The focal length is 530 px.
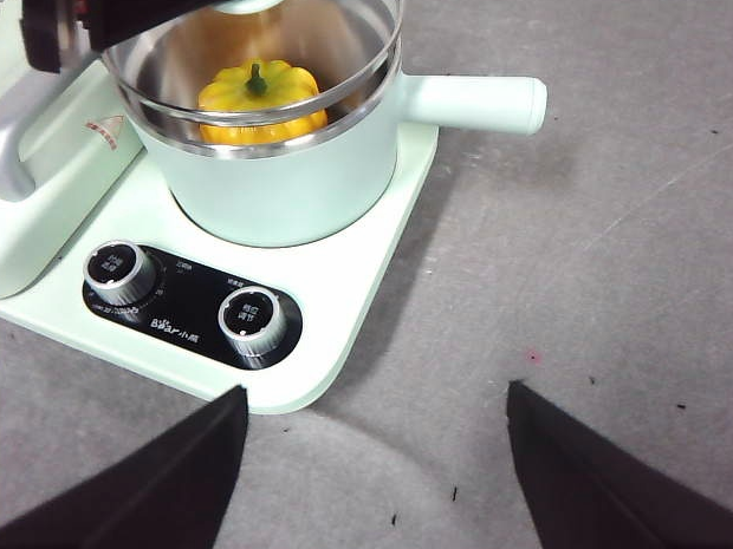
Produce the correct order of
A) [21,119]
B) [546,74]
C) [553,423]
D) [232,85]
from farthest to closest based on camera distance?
[546,74] > [232,85] > [21,119] > [553,423]

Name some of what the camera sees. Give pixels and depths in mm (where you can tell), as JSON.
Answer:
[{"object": "lid", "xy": [362, 83], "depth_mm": 266}, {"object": "yellow-orange pumpkin", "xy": [263, 105]}, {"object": "steamer", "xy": [281, 185], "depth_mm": 280}]

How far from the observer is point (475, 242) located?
0.39 metres

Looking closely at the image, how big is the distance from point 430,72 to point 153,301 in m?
0.32

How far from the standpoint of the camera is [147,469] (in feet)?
0.28

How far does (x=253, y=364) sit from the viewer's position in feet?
0.95

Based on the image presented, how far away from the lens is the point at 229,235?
1.067ft

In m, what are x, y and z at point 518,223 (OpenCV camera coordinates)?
(0.114, -0.038, 0.397)

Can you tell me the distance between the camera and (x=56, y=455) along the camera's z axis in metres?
0.33

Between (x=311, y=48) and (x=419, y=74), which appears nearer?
(x=311, y=48)

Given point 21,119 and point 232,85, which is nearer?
point 21,119

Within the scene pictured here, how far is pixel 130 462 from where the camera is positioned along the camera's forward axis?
88 millimetres

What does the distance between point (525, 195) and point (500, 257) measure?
0.203ft

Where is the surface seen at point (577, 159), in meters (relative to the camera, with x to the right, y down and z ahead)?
(0.169, -0.092, 0.426)

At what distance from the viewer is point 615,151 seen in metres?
0.43

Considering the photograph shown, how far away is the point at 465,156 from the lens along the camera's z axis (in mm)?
433

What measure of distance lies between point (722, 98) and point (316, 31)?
0.36 meters

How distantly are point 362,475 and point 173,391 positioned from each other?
132 mm
